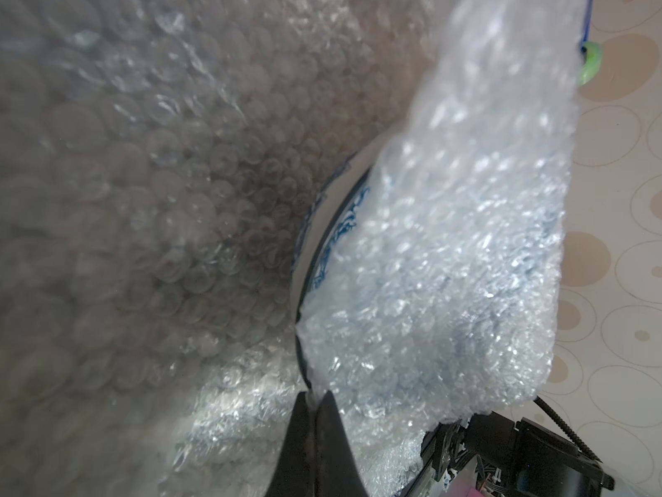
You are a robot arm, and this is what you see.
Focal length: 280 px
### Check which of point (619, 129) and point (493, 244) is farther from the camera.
point (619, 129)

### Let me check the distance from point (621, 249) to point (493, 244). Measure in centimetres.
67.7 cm

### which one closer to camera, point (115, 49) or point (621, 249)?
point (115, 49)

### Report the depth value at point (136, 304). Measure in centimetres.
7.6 cm

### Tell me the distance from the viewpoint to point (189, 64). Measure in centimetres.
7.6 cm

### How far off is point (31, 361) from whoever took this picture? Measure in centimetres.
6.1 cm

